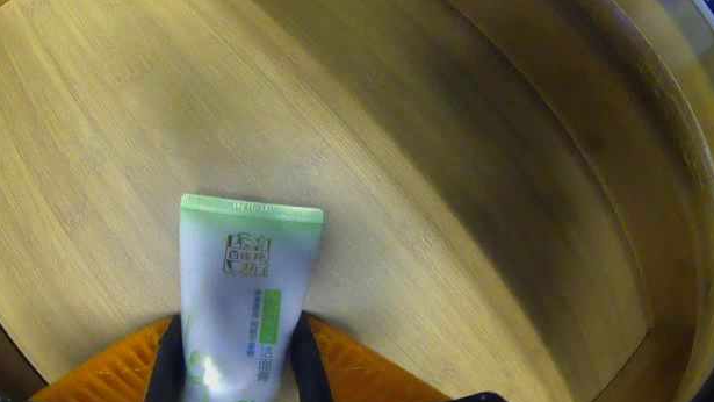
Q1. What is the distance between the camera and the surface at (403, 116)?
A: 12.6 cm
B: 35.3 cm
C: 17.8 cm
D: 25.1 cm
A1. C: 17.8 cm

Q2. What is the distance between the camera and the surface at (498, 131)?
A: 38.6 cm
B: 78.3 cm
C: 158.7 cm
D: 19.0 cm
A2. D: 19.0 cm

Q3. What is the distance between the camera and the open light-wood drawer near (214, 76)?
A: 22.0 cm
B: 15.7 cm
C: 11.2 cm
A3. B: 15.7 cm

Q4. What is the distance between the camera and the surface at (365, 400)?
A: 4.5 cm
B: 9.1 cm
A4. B: 9.1 cm

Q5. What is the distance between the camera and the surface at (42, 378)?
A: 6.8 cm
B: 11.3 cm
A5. B: 11.3 cm

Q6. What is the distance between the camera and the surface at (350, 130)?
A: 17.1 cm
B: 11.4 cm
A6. A: 17.1 cm

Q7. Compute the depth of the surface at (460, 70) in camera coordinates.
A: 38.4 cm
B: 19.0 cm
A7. B: 19.0 cm

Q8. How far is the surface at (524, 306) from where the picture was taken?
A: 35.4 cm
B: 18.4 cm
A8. B: 18.4 cm

